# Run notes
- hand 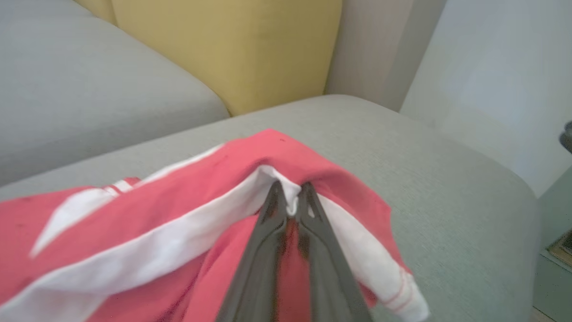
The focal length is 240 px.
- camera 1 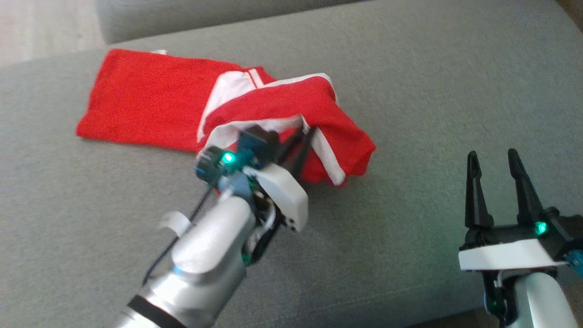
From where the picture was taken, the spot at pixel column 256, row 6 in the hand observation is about 493 mm away.
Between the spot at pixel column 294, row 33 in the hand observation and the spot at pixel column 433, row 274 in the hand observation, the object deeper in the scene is the spot at pixel column 294, row 33 in the hand observation.
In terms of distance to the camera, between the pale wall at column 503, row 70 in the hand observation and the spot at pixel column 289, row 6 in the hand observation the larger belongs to the pale wall at column 503, row 70 in the hand observation.
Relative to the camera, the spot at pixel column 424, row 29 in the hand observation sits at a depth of 657 mm.
